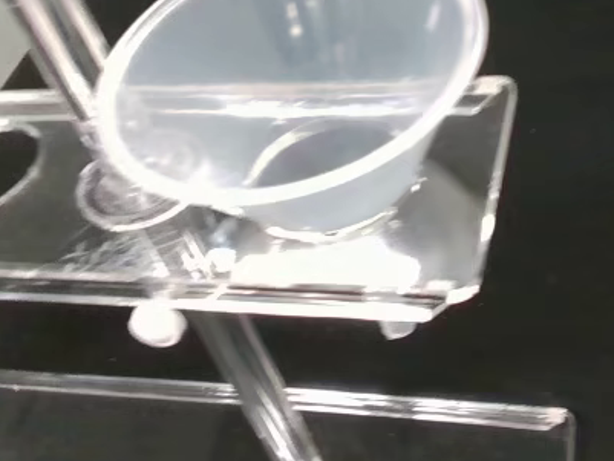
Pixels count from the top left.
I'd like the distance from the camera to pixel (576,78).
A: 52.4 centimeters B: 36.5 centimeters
A
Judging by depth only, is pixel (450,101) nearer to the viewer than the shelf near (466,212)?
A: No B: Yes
B
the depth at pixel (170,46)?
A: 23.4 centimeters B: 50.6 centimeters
A
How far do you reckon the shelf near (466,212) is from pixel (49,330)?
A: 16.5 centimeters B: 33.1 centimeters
B
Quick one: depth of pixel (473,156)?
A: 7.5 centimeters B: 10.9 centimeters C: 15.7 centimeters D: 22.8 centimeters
D
